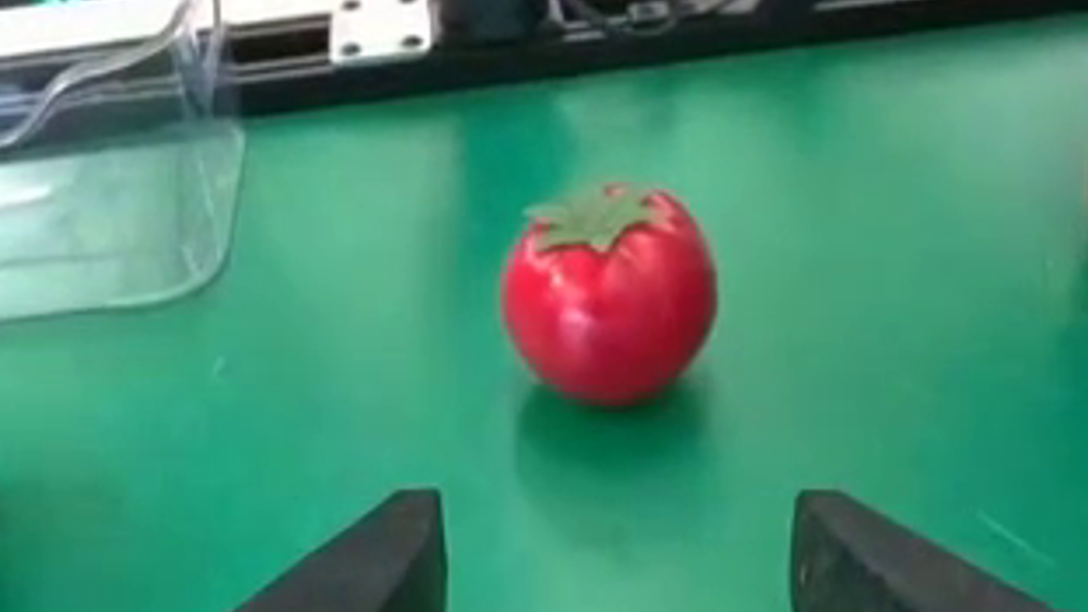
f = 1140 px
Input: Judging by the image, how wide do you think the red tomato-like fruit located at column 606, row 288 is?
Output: About 6.6 centimeters.
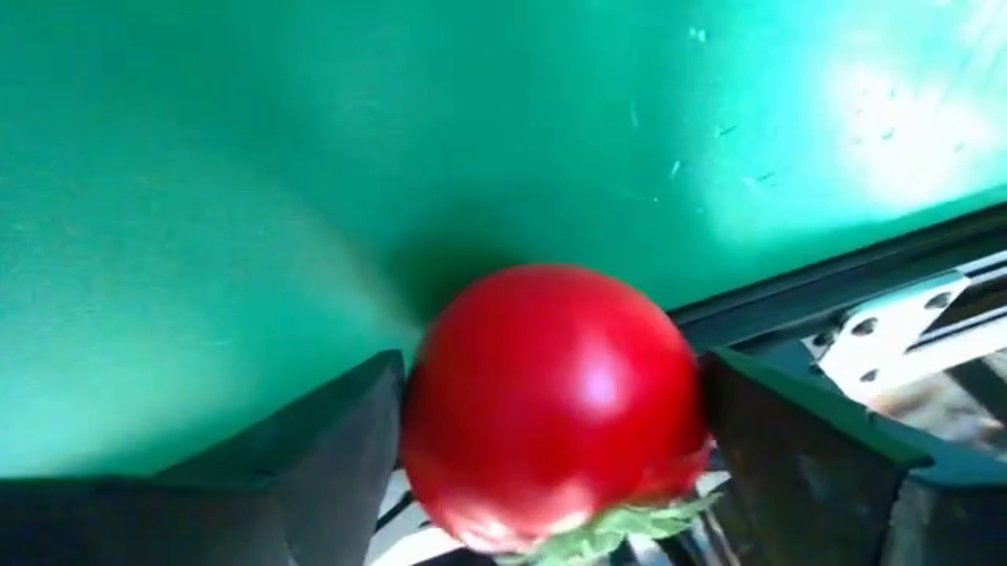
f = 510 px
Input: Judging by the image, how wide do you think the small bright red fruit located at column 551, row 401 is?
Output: About 6.0 centimeters.
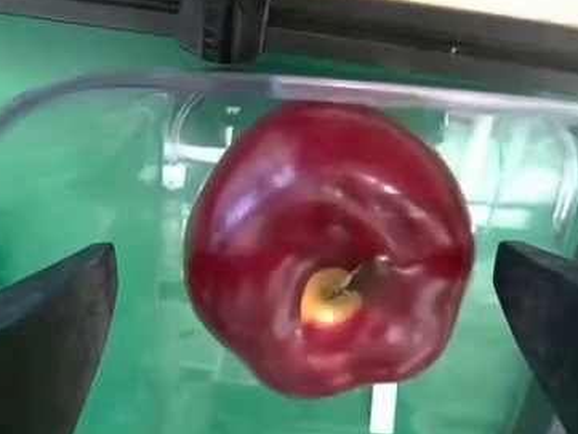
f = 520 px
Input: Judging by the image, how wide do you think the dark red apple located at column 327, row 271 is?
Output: About 6.5 centimeters.
